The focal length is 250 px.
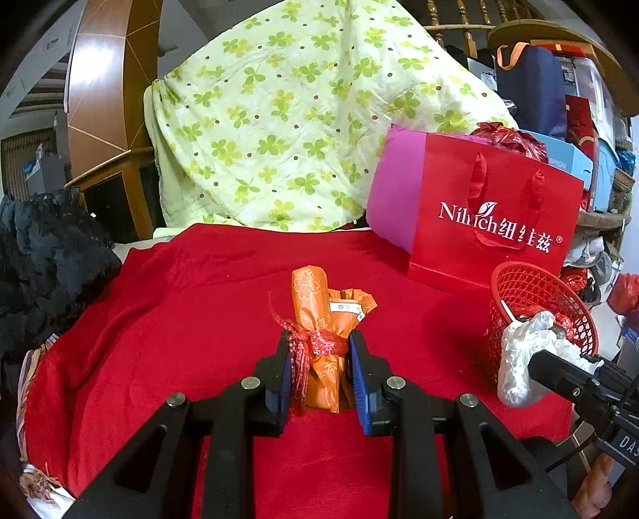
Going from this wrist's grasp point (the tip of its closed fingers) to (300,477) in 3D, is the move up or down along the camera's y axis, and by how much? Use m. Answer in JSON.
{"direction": "down", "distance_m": 0.210}

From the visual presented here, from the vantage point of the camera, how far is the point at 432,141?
1.260ft

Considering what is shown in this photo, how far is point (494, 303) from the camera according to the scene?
26.3 centimetres

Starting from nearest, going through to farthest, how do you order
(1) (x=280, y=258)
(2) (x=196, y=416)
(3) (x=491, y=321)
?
(2) (x=196, y=416) → (3) (x=491, y=321) → (1) (x=280, y=258)

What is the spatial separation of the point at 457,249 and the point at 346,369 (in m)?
0.444

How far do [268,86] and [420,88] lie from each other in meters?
0.616

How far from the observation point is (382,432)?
0.067 metres

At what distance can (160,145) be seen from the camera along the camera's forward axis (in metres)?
0.788

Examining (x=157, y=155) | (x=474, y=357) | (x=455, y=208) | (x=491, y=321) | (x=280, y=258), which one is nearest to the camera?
(x=491, y=321)

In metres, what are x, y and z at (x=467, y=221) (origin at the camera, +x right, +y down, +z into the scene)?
(0.292, -0.102, 0.411)

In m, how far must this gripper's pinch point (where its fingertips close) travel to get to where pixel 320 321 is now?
0.026

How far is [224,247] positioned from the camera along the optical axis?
0.683 meters

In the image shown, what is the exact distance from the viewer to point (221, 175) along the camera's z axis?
33.62 inches

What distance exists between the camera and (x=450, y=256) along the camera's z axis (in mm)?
457

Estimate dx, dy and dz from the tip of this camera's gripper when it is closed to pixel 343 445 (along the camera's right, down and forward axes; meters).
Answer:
(0.031, 0.179, 0.120)

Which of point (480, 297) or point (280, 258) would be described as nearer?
point (480, 297)

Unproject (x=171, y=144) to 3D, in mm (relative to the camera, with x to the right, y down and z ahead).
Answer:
(-590, -520, 754)

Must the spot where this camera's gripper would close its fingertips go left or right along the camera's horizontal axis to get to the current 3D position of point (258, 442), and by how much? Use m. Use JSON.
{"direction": "left", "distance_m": 0.079}

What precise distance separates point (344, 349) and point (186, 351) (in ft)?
1.329

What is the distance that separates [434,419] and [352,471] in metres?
0.242

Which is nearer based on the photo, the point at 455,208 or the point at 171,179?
the point at 455,208

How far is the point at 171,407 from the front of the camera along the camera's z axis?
6.2cm

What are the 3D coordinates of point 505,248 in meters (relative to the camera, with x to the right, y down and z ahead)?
(0.368, -0.051, 0.379)

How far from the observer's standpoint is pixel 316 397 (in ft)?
0.315

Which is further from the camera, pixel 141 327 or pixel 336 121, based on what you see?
pixel 336 121

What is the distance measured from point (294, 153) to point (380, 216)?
1.612ft

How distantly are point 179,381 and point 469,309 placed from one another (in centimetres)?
56.9
